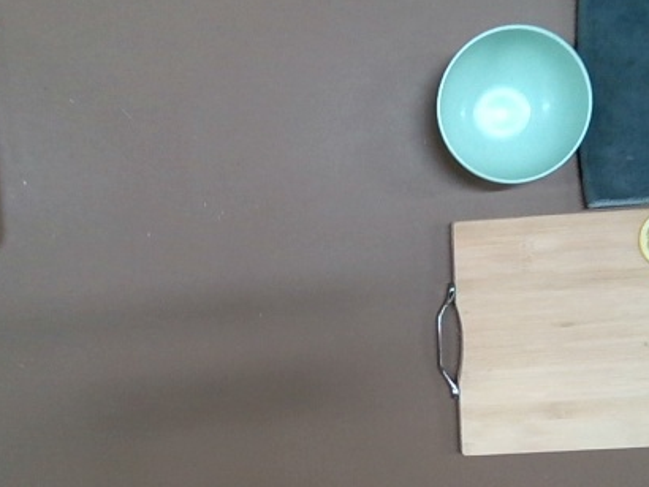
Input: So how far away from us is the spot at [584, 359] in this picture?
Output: Roughly 585 mm.
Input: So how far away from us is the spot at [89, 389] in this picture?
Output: Roughly 631 mm.
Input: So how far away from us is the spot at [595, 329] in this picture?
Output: Roughly 582 mm.
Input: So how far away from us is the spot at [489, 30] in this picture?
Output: Roughly 538 mm.
